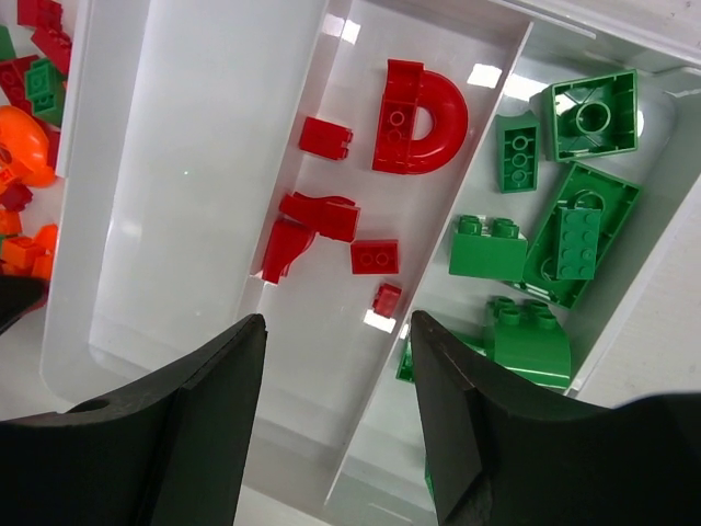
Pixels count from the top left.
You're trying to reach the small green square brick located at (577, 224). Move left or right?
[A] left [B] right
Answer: [B]
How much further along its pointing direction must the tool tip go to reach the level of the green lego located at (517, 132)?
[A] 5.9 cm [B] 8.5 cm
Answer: [B]
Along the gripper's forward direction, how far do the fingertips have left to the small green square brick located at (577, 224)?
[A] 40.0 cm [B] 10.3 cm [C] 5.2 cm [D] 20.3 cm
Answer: [C]
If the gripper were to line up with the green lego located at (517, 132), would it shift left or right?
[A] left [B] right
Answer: [B]
